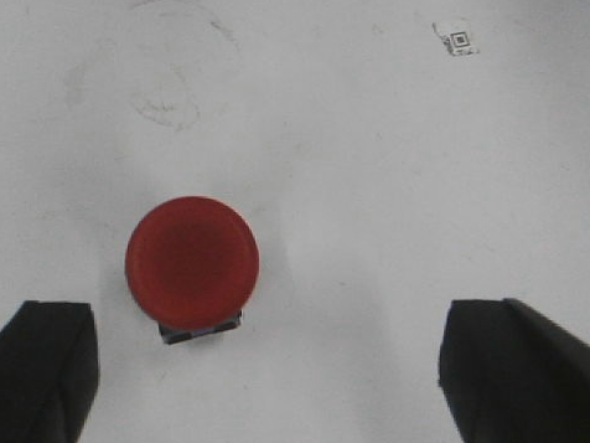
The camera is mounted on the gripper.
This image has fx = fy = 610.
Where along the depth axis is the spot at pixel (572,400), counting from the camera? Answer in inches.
3.5 in
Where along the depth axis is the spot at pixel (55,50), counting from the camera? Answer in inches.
10.8 in
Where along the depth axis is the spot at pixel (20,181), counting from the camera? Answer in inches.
10.2 in
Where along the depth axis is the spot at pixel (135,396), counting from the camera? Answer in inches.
9.6 in
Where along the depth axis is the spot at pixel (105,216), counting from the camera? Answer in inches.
10.2 in
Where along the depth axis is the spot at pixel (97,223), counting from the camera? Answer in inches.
10.2 in
